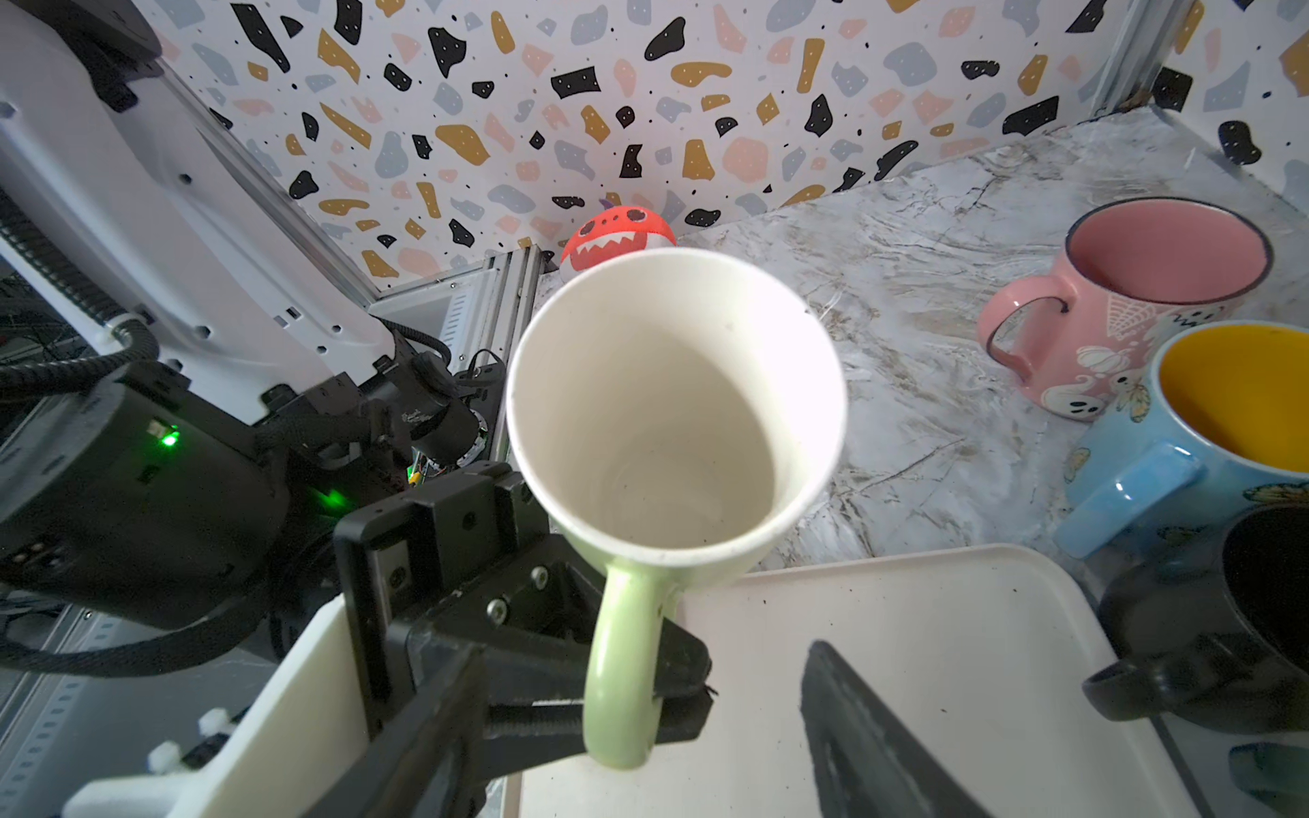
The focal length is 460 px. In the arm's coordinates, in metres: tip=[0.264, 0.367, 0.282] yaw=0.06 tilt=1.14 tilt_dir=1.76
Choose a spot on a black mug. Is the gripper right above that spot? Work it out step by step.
Black mug: at (1183, 603)
Going straight down, the gripper lands at: (639, 667)
Offset right in the image ≈ 0.217 m
Offset up in the image ≈ 0.044 m
Image right, in the arm's axes = (cos(yaw), sin(yaw)) = (cos(0.06), sin(0.06)) = (0.998, 0.060)
Image up, in the arm's axes = (-sin(yaw), cos(yaw)) = (-0.060, 0.998)
Move = offset right · image right + offset up · image up = 0.217 · (0.998, 0.060) + 0.044 · (-0.060, 0.998) = (0.214, 0.057) m
New position = tip + move = (0.264, 0.367) + (0.214, 0.057) = (0.478, 0.424) m
Distance to move = √(0.214² + 0.057²) = 0.221 m
Lined up (within 0.02 m)? 0.221 ≥ 0.02, so no
